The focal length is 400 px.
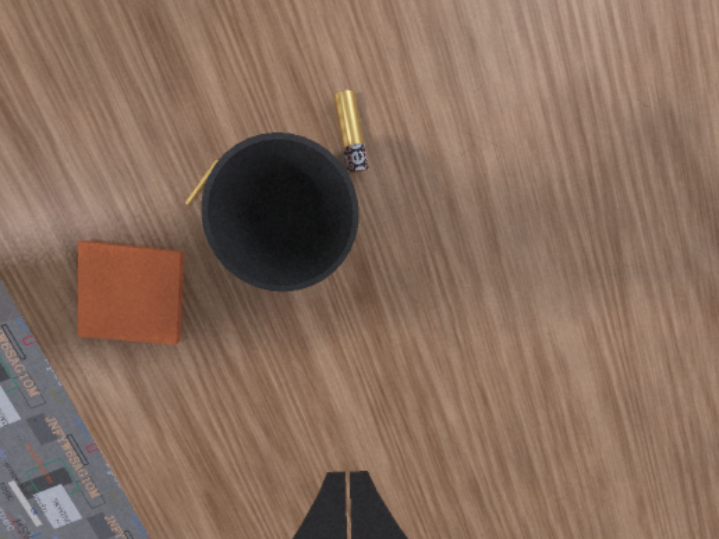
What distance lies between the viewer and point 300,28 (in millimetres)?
268

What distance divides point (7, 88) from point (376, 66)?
0.771ft

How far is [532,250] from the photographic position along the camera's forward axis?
0.307 m

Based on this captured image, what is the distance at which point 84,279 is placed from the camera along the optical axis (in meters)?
0.264

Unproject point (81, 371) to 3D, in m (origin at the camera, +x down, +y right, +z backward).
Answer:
(0.074, -0.202, -0.280)

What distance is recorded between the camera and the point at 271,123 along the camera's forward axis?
0.273 m

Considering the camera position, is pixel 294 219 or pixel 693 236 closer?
pixel 294 219

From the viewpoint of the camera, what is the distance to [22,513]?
3.675 ft

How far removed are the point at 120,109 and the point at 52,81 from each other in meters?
0.043

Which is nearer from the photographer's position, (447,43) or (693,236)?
(447,43)

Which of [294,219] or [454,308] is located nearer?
[294,219]

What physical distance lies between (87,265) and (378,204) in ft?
0.663

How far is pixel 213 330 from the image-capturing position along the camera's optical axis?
0.287 meters

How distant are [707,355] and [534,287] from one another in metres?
0.166

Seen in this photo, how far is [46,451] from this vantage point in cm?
110.4

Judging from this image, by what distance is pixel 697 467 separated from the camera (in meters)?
0.353

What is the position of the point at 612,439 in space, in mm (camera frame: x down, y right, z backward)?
(145, 214, -339)
